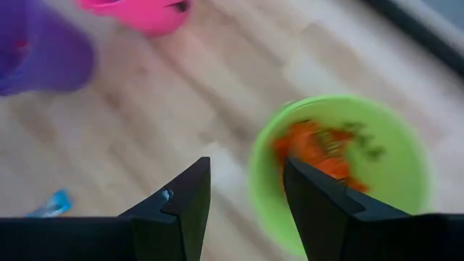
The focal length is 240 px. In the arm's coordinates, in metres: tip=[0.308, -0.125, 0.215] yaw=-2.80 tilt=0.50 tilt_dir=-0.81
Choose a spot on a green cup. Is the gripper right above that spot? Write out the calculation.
Green cup: at (384, 155)
Spot straight below the gripper: (271, 157)
Gap right in the picture ≈ 0.115 m
Gap up in the picture ≈ 0.004 m
Picture right, in the arm's axes = (cos(yaw), sin(yaw)) = (cos(-2.80), sin(-2.80)) = (-0.942, -0.335)
Picture up, in the arm's axes = (-sin(yaw), cos(yaw)) = (0.335, -0.942)
Move = gap right × picture right + gap up × picture up = 0.115 × (-0.942, -0.335) + 0.004 × (0.335, -0.942) = (-0.107, -0.042) m
Goal = tip + move = (0.308, -0.125) + (-0.107, -0.042) = (0.201, -0.167) m
Distance to move = √((-0.107)² + (-0.042)²) = 0.115 m
Lined up (within 0.02 m)? 0.115 ≥ 0.02, so no
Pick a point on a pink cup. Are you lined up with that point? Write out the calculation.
Pink cup: at (155, 17)
Spot straight below the gripper: (271, 157)
Gap right in the picture ≈ -0.141 m
Gap up in the picture ≈ 0.177 m
Picture right, in the arm's axes = (cos(yaw), sin(yaw)) = (cos(-2.80), sin(-2.80)) = (-0.942, -0.335)
Picture up, in the arm's axes = (-sin(yaw), cos(yaw)) = (0.335, -0.942)
Move = gap right × picture right + gap up × picture up = -0.141 × (-0.942, -0.335) + 0.177 × (0.335, -0.942) = (0.192, -0.119) m
Goal = tip + move = (0.308, -0.125) + (0.192, -0.119) = (0.500, -0.244) m
Distance to move = √(0.192² + (-0.119)²) = 0.226 m
Lined up (within 0.02 m)? 0.226 ≥ 0.02, so no
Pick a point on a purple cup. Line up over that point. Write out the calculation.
Purple cup: at (47, 62)
Spot straight below the gripper: (271, 157)
Gap right in the picture ≈ -0.266 m
Gap up in the picture ≈ 0.115 m
Picture right, in the arm's axes = (cos(yaw), sin(yaw)) = (cos(-2.80), sin(-2.80)) = (-0.942, -0.335)
Picture up, in the arm's axes = (-sin(yaw), cos(yaw)) = (0.335, -0.942)
Move = gap right × picture right + gap up × picture up = -0.266 × (-0.942, -0.335) + 0.115 × (0.335, -0.942) = (0.289, -0.019) m
Goal = tip + move = (0.308, -0.125) + (0.289, -0.019) = (0.597, -0.144) m
Distance to move = √(0.289² + (-0.019)²) = 0.290 m
Lined up already (within 0.02 m)? 0.290 ≥ 0.02, so no
